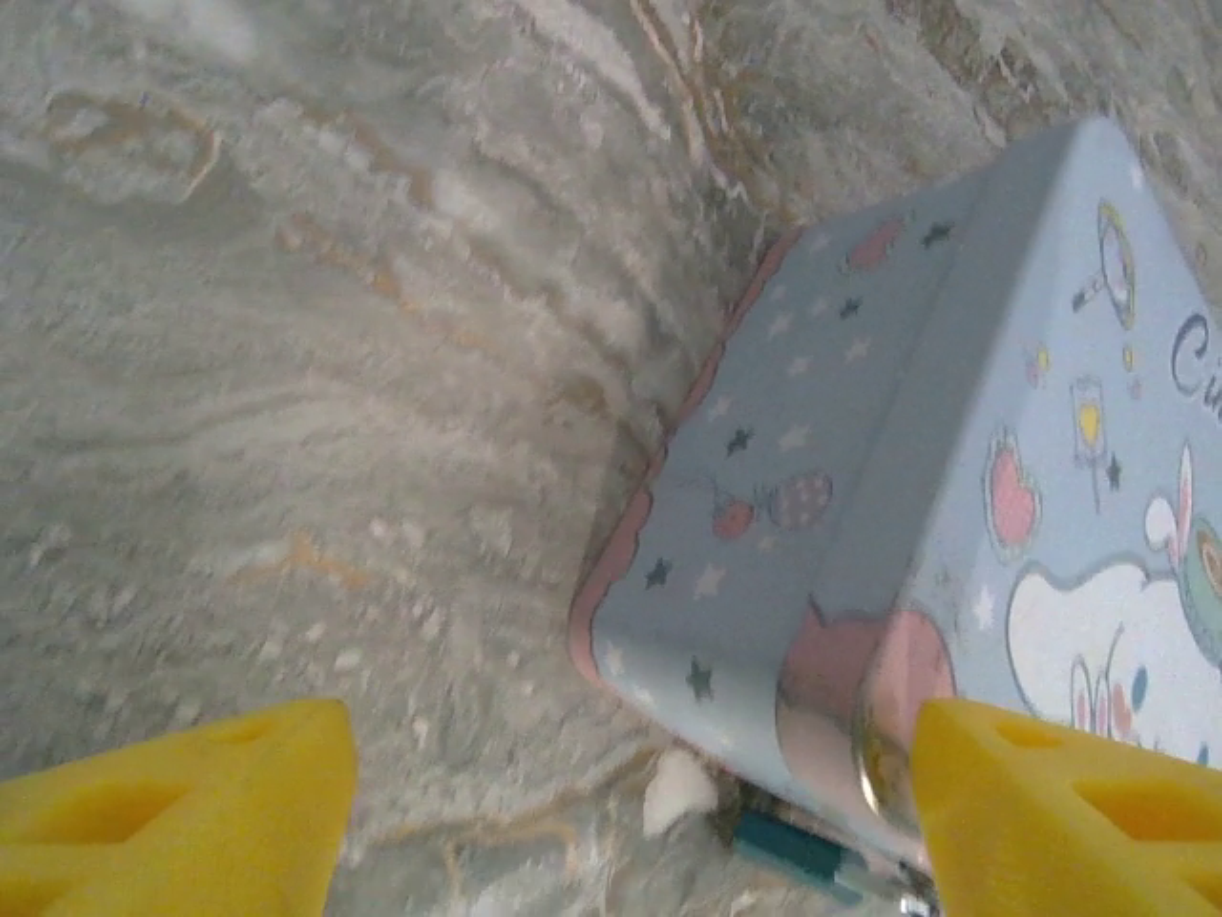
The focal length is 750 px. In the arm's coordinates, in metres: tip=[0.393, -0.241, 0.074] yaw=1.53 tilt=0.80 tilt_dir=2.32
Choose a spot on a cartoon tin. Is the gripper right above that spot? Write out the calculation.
Cartoon tin: at (898, 478)
Going straight down, the gripper lands at: (454, 670)
Error right in the image ~ 0.039 m
Error up in the image ~ 0.034 m
Image right, in the arm's axes = (cos(yaw), sin(yaw)) = (cos(1.53), sin(1.53)) = (0.041, 0.999)
Image up, in the arm's axes = (-sin(yaw), cos(yaw)) = (-0.999, 0.041)
Move = error right * image right + error up * image up = 0.039 * (0.041, 0.999) + 0.034 * (-0.999, 0.041) = (-0.032, 0.040) m
New position = tip + move = (0.393, -0.241) + (-0.032, 0.040) = (0.361, -0.201) m
Distance to move = sqrt((-0.032)**2 + 0.040**2) = 0.051 m
Lined up (within 0.02 m)? 0.051 >= 0.02, so no
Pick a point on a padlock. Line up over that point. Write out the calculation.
Padlock: at (802, 853)
Going straight down, the gripper lands at: (454, 670)
Error right in the image ~ 0.076 m
Error up in the image ~ -0.045 m
Image right, in the arm's axes = (cos(yaw), sin(yaw)) = (cos(1.53), sin(1.53)) = (0.041, 0.999)
Image up, in the arm's axes = (-sin(yaw), cos(yaw)) = (-0.999, 0.041)
Move = error right * image right + error up * image up = 0.076 * (0.041, 0.999) + (-0.045) * (-0.999, 0.041) = (0.048, 0.074) m
New position = tip + move = (0.393, -0.241) + (0.048, 0.074) = (0.441, -0.167) m
Distance to move = sqrt(0.048**2 + 0.074**2) = 0.088 m
Lined up before moving (within 0.02 m)? 0.088 >= 0.02, so no
